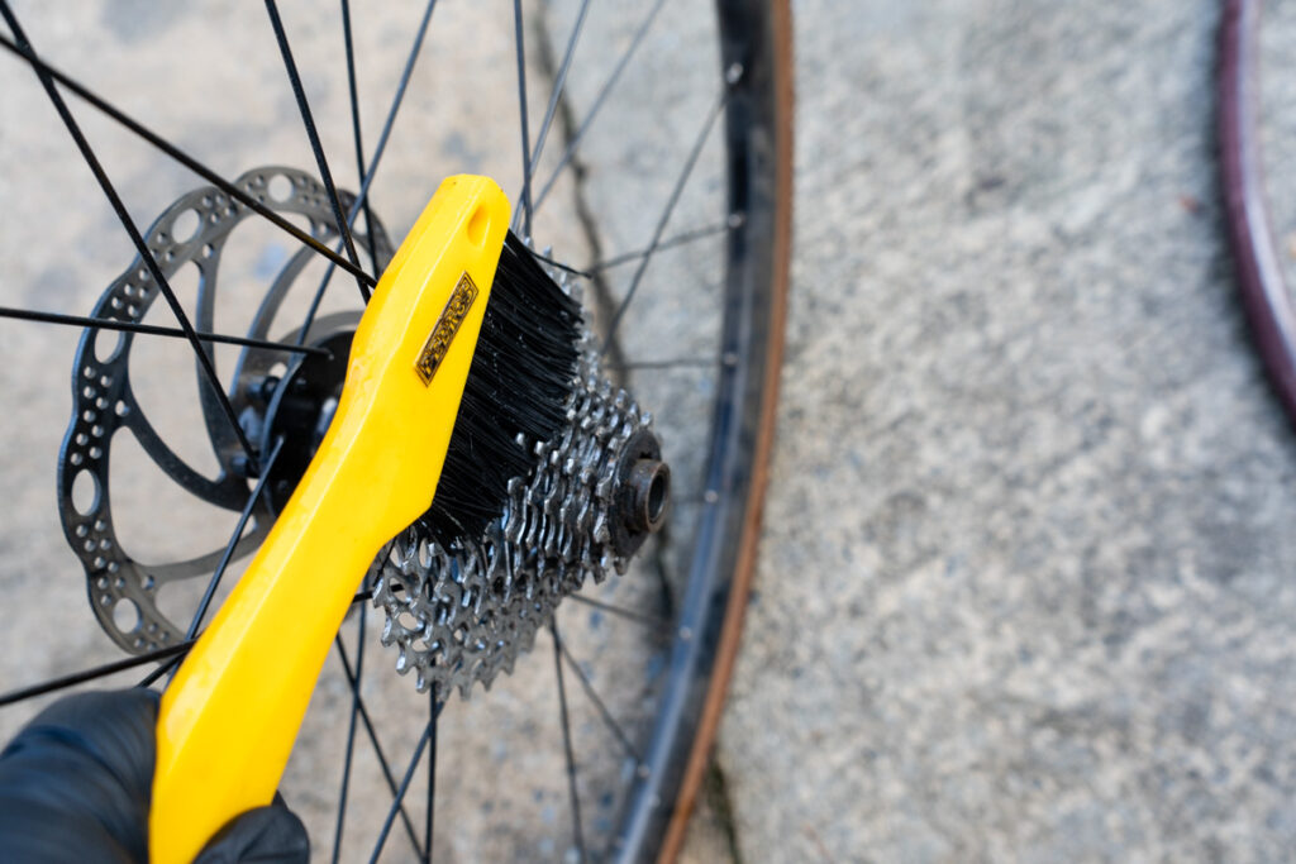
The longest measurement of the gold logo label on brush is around three centimetres.
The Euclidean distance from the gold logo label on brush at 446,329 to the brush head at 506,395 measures three centimetres.
